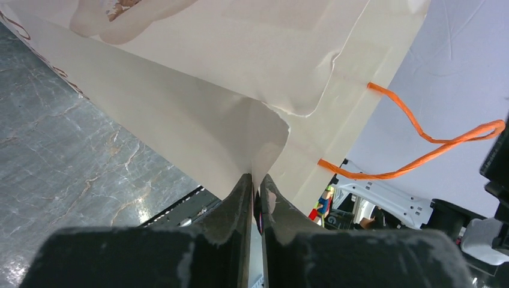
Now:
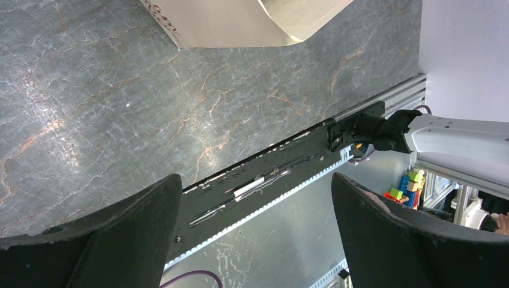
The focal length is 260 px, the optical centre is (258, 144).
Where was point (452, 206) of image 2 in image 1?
[352, 199]
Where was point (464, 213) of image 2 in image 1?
[361, 205]
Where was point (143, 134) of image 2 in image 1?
[27, 209]
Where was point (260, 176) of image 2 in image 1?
[188, 219]
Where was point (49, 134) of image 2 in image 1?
out of view
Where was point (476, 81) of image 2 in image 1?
[380, 109]
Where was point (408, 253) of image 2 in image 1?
on the gripper
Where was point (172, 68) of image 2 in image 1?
[70, 119]
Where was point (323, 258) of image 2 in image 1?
[248, 276]
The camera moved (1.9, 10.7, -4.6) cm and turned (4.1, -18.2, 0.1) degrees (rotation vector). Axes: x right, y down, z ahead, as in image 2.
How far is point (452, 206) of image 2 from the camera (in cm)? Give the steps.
In image 1: (352, 199)
Lens distortion: small
Without the rotation = (352, 199) rotated by (-4.1, 18.2, -0.1) degrees = (465, 232)
Shift in y = 232 − 206 = 26 px
Pixels from centre = 232 − 144 = 88 px
Depth = (focal length × move down − pixels from centre × move ahead) / shift = (260 × 10.7 − 88 × (-4.6)) / 26 = (2782 − (-404.8)) / 26 = 3186.8 / 26 = 122.6 cm
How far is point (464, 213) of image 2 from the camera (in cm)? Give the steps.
In image 1: (361, 205)
Lens distortion: small
Without the rotation = (361, 205) rotated by (-4.1, 18.2, -0.1) degrees = (479, 240)
Shift in y = 240 − 213 = 27 px
Pixels from centre = 240 − 144 = 96 px
Depth = (focal length × move down − pixels from centre × move ahead) / shift = (260 × 10.7 − 96 × (-4.6)) / 27 = (2782 − (-441.6)) / 27 = 3223.6 / 27 = 119.4 cm
